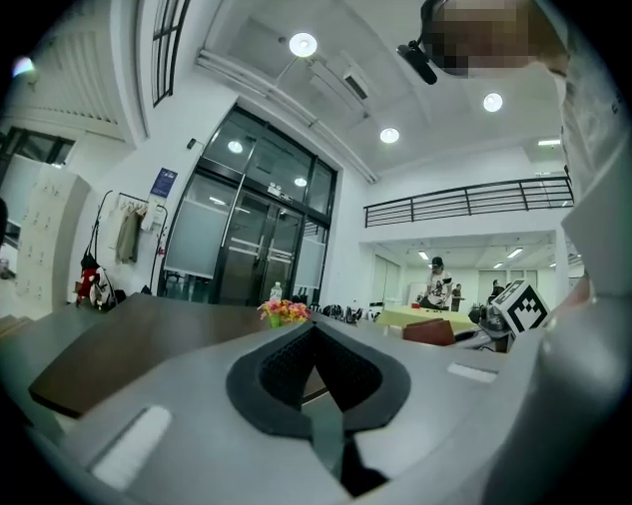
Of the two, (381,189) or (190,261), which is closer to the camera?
(190,261)

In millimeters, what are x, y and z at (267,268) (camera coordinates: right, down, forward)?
(-1030, 350, 3089)

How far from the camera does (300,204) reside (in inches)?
140.30

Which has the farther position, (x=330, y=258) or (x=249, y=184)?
(x=330, y=258)

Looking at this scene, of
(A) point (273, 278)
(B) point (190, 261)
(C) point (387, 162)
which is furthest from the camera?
(C) point (387, 162)

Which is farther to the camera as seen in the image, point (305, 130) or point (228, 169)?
point (305, 130)

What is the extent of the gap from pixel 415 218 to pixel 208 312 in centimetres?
474.9

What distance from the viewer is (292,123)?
310.7cm

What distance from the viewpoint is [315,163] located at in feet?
13.126

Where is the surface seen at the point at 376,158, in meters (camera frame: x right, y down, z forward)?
(2.053, -3.168, 4.376)

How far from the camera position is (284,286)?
3338mm

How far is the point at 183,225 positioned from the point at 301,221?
2491mm

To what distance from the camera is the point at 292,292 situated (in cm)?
340.5

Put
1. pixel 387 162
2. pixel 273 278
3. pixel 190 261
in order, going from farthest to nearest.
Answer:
pixel 387 162 → pixel 273 278 → pixel 190 261

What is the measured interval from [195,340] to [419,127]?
5495 mm

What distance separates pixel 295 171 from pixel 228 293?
3.305 m

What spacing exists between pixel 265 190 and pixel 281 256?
1493mm

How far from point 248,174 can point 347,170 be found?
3.210 m

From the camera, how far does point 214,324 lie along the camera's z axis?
538mm

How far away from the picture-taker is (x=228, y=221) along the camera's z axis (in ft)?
8.242

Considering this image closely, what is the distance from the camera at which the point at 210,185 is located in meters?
2.345

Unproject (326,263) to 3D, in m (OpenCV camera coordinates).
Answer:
(0.295, 0.309, 4.034)

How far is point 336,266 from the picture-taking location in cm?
401.8
